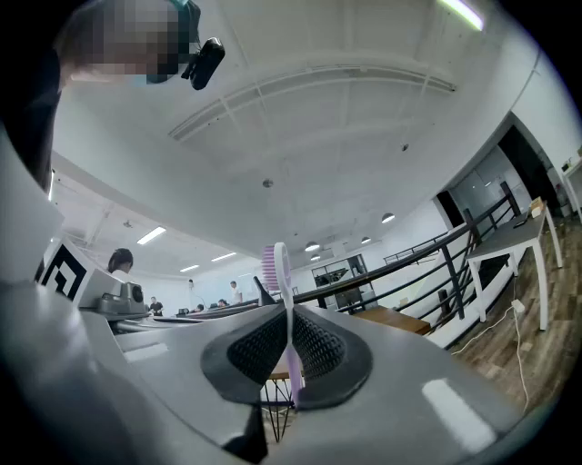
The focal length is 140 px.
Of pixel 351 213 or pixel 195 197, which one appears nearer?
pixel 195 197

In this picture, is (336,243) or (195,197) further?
(336,243)

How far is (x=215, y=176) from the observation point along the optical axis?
7.908 ft

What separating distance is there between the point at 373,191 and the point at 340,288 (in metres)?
4.461

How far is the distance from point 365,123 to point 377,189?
2.576 meters

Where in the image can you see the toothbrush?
(283,265)

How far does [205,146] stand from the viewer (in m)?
1.880

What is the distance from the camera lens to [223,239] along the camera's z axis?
255.0 cm

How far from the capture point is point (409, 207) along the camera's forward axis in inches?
183.74

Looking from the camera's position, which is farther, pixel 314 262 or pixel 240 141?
pixel 314 262

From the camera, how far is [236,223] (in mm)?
2988

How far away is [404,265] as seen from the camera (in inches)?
39.84

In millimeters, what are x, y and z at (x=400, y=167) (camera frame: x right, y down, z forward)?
(3458, -2123, 3431)

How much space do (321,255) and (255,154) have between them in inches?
244.66

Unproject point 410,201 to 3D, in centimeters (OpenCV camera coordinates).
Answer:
(483.3, -134.7, 447.4)

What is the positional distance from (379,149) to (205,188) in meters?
4.104

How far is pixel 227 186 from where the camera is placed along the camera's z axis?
2719mm

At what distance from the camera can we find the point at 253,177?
9.159ft
